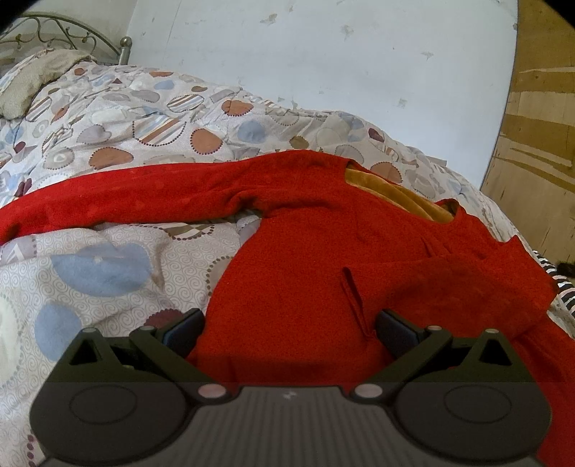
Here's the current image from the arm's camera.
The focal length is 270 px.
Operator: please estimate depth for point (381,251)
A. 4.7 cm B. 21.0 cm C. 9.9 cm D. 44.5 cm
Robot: B
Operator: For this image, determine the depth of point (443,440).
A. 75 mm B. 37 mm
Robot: B
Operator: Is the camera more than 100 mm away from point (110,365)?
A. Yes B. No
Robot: B
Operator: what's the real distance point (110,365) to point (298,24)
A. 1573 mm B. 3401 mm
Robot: A
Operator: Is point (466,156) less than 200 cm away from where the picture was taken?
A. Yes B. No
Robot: A
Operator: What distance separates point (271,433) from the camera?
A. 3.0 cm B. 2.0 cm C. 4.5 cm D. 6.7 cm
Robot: C
